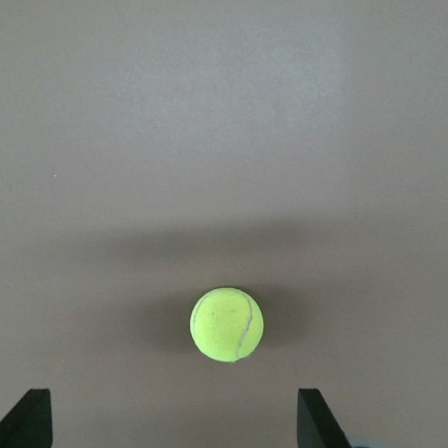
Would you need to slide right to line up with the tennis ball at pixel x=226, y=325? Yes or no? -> yes
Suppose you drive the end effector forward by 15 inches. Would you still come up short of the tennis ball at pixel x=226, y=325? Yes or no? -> no
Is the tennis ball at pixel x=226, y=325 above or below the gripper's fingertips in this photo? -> above
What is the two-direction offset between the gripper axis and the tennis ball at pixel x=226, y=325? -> right 1.2 inches; down 1.1 inches
